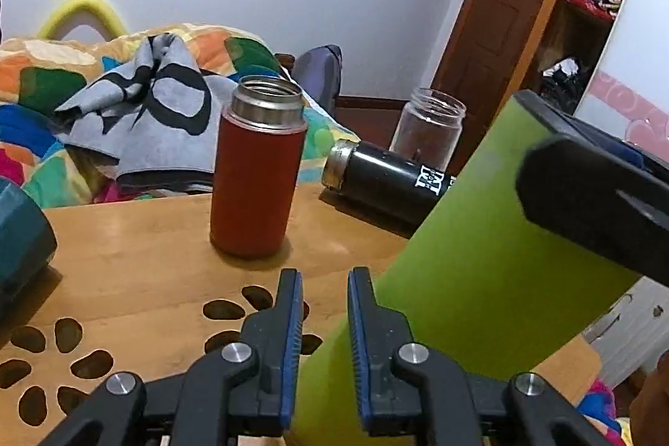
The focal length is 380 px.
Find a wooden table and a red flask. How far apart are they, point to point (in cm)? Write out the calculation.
Wooden table: at (141, 273), depth ~ 24.0 cm
Red flask: at (257, 177), depth ~ 24.6 cm
Offset in the image plane ~ 10.8 cm
Depth offset = 24.6 - 24.0 = 0.6 cm
Straight-line distance = sqrt(offset in the image plane**2 + depth offset**2) = sqrt(10.8**2 + 0.6**2) = 10.8 cm
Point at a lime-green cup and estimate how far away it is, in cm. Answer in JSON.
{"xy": [458, 273], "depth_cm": 8.9}
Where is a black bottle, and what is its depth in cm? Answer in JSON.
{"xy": [389, 180], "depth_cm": 35.1}
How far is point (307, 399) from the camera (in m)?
0.14
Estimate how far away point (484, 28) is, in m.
2.14
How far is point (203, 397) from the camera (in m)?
0.06
